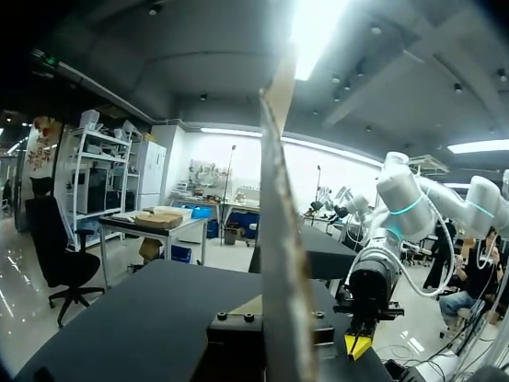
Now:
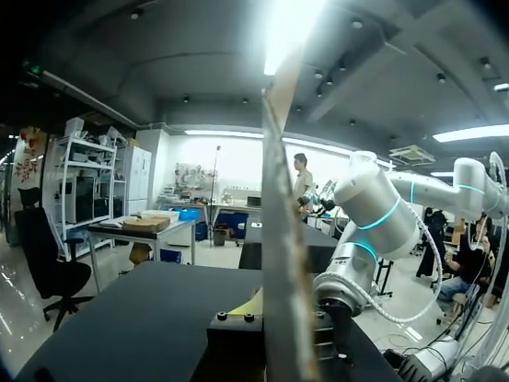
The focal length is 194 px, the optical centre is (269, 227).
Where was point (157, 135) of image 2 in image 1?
[173, 131]
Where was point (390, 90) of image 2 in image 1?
[407, 98]
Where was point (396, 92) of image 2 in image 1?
[413, 100]
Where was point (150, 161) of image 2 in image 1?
[164, 156]
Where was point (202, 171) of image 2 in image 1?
[216, 169]
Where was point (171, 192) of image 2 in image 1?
[184, 189]
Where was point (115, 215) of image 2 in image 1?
[127, 208]
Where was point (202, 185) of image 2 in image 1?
[216, 183]
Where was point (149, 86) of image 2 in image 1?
[166, 83]
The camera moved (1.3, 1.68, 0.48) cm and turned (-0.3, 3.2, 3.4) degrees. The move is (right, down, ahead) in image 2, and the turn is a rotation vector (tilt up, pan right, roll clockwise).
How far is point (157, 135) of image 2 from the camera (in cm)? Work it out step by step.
In image 1: (173, 131)
Lens distortion: too large to triangulate
Depth ~ 369.2 cm
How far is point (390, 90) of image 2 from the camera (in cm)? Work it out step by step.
In image 1: (407, 98)
Lens distortion: too large to triangulate
Depth ~ 226.2 cm
